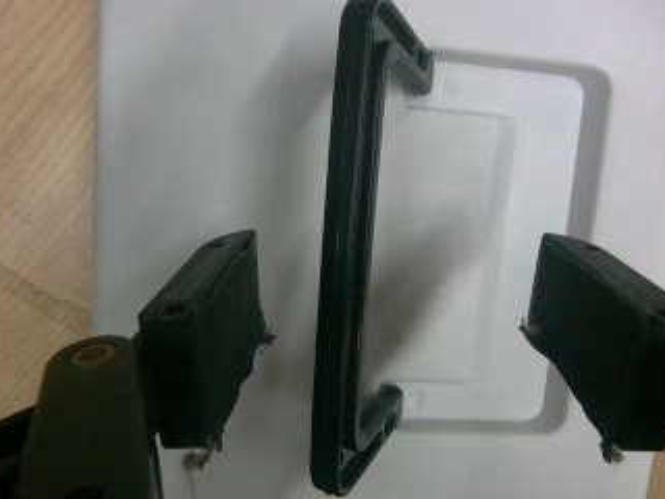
distance from camera to the lid located at (185, 125)?
[a] 34.5 centimeters
[b] 56.6 centimeters
[c] 21.0 centimeters
[d] 12.8 centimeters
[d]
Estimate how far from the lens the handle located at (346, 273) is.
[a] 8.7 centimeters
[b] 17.3 centimeters
[c] 68.6 centimeters
[d] 34.4 centimeters
[a]
Please tell me the depth of the point at (462, 125) as seen from the camera.
[a] 5.9 centimeters
[b] 13.0 centimeters
[c] 2.7 centimeters
[b]
Please report how much more distance separates the camera from the point at (535, 414) than from the point at (107, 383).
[a] 3.8 centimeters
[b] 7.8 centimeters
[b]
Can you tell me whether the point at (144, 356) or the point at (443, 402) is closer to the camera?
[a] the point at (144, 356)
[b] the point at (443, 402)
[a]
